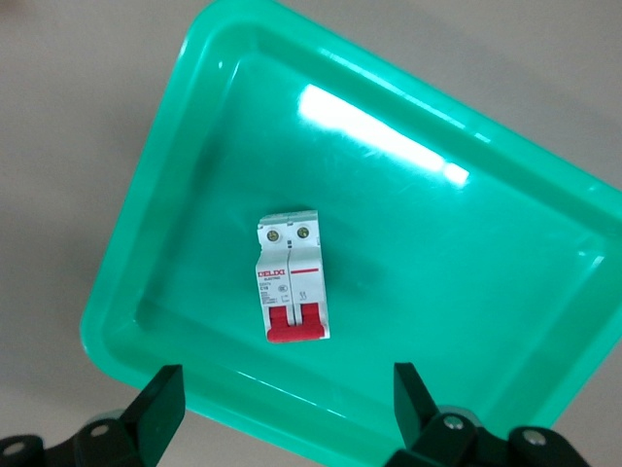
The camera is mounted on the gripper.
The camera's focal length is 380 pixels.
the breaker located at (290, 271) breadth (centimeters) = 3.5
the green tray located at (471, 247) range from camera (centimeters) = 26.3
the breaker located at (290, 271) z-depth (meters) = 0.203
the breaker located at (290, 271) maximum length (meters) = 0.075
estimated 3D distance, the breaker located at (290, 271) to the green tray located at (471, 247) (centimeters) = 13.8
